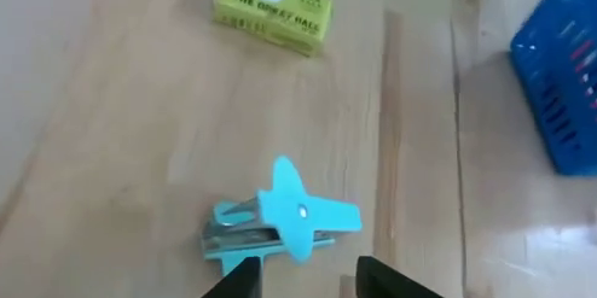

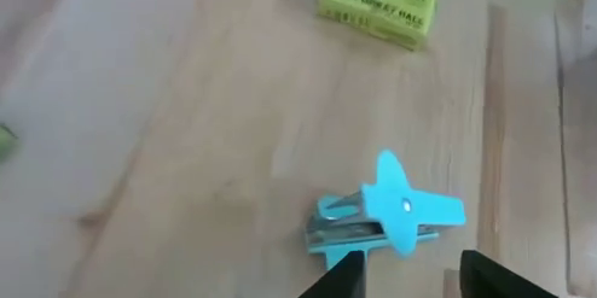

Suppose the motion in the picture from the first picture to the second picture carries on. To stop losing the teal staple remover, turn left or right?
right
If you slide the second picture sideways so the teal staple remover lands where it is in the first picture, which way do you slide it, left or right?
left
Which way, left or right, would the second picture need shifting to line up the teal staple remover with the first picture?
left
